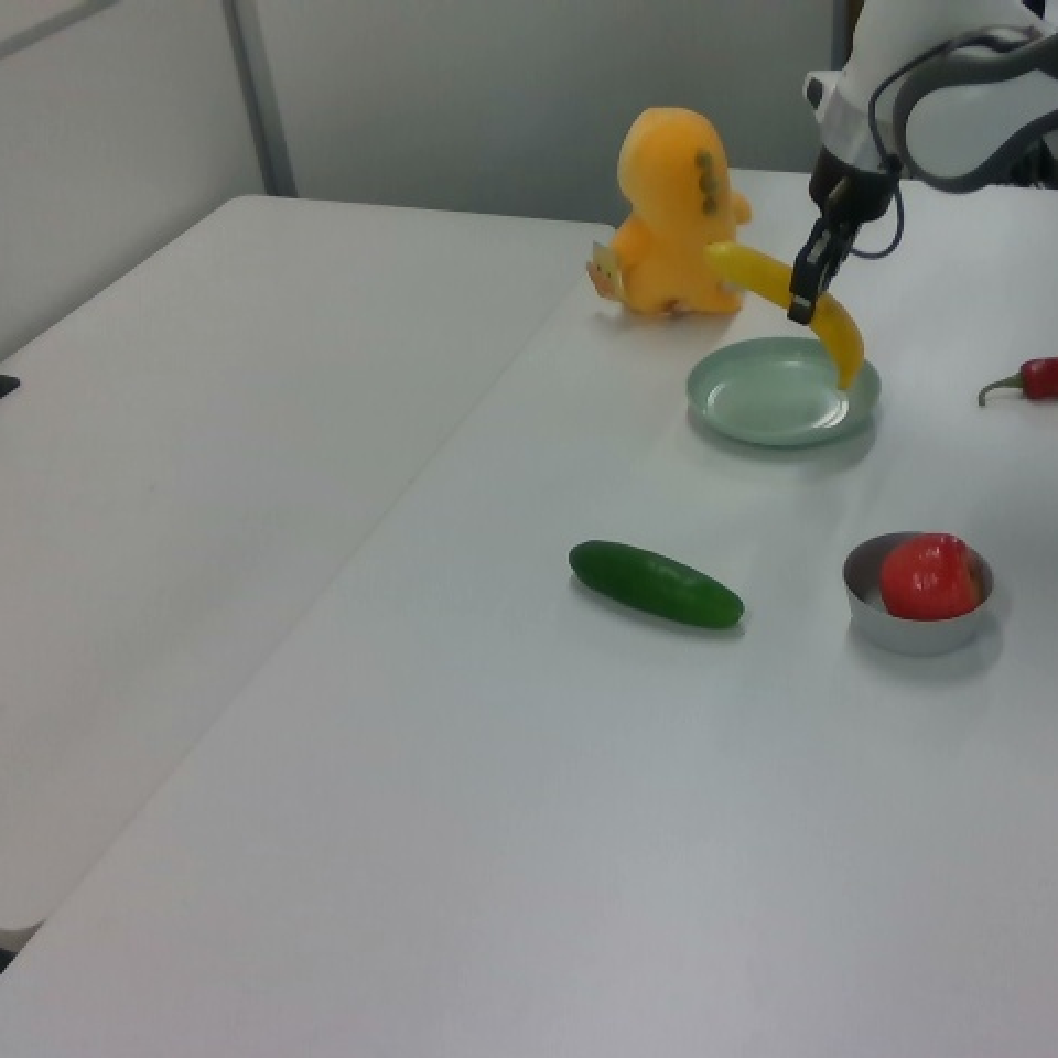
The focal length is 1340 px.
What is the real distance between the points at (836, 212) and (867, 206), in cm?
2.7
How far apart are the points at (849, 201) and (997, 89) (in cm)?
22.1
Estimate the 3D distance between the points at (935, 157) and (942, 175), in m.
0.016
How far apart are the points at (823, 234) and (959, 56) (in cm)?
22.9
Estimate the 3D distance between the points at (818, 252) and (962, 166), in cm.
21.0
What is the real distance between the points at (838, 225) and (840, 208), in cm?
1.8
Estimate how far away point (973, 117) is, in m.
0.986
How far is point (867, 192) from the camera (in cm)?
117.4
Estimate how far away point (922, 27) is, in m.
1.058
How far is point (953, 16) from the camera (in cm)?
105.3
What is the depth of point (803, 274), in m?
1.224
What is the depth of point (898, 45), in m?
1.072
